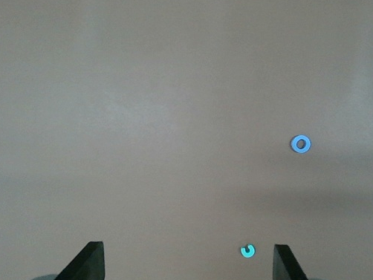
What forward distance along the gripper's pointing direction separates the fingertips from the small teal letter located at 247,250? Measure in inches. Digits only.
14.6
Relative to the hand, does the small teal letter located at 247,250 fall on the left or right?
right
